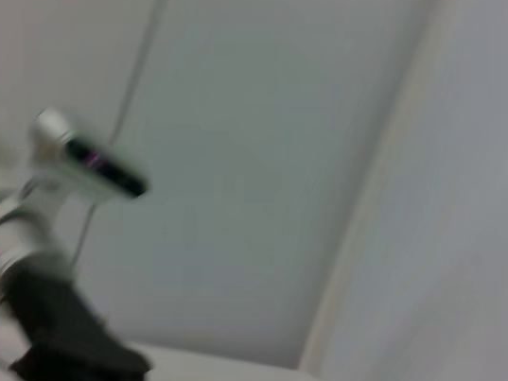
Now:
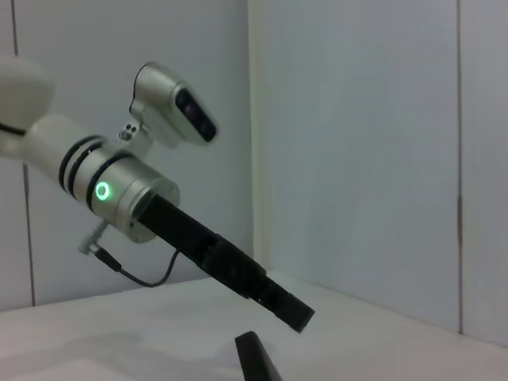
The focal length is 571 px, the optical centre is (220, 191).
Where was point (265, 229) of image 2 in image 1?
[329, 335]
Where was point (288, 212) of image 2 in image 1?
[363, 330]
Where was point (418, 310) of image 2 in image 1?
out of view
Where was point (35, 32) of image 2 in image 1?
[163, 44]
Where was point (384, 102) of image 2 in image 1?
out of view
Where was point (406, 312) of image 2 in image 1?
out of view
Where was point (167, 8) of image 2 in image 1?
[313, 61]
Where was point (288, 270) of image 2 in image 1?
out of view
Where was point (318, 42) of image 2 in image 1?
[475, 161]
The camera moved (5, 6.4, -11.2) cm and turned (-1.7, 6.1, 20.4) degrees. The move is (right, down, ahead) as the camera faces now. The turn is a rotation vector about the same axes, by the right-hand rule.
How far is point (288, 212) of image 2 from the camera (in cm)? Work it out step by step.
Match in image 1: (363, 330)
Lens distortion: small
Corrected for the turn = (363, 330) rotated by (1.7, -6.1, -20.4) degrees = (335, 263)
Shift in y = 263 − 212 = 51 px
Pixels from centre = 263 − 191 = 72 px
Depth = (focal length × move down − pixels from centre × move ahead) ÷ shift = (571 × 6.4 − 72 × (-11.2)) ÷ 51 = (3654.4 − (-806.4)) ÷ 51 = 4460.8 ÷ 51 = 87.5 cm
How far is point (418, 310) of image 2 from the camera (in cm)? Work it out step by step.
Match in image 1: out of view, so can't triangulate
Estimated depth ≈ 67.8 cm
